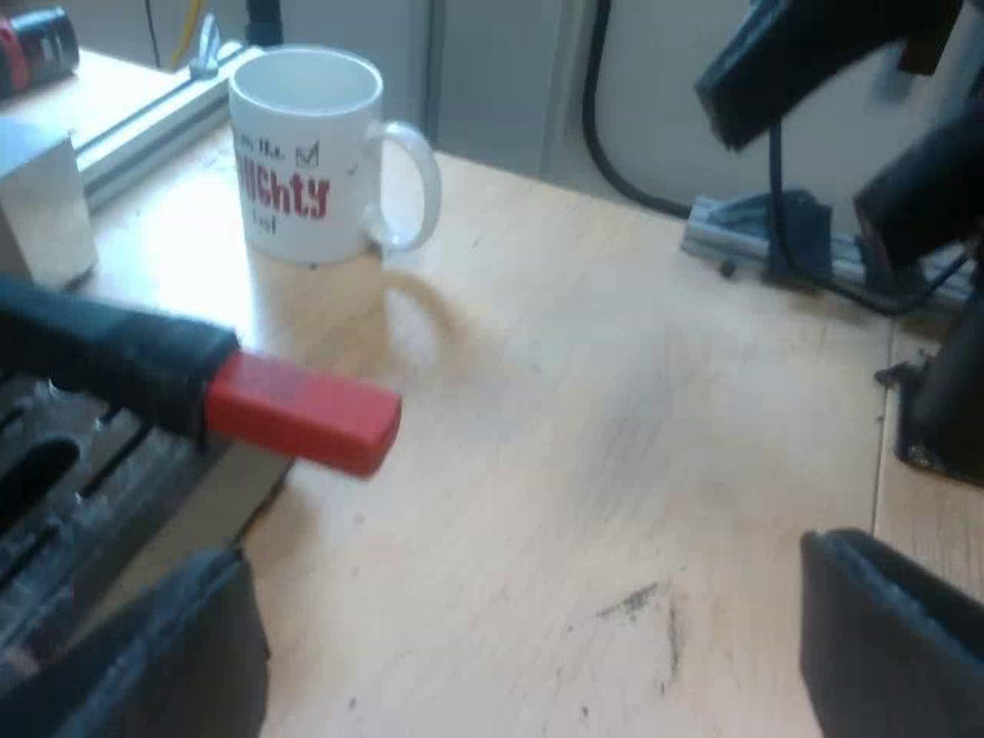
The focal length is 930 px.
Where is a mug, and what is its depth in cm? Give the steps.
Position in the image: (312, 154)
Endpoints: (323, 47), (348, 257)
Size in the image = √((348 − 323)² + (257 − 47)²) = 211 px
Actual size ≈ 11.9 cm
Depth = focal length × actual size / size in the image = 930 × 11.9 / 211 = 52.5 cm
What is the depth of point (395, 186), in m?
0.606
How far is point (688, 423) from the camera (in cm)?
47.0
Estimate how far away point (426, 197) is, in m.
0.514
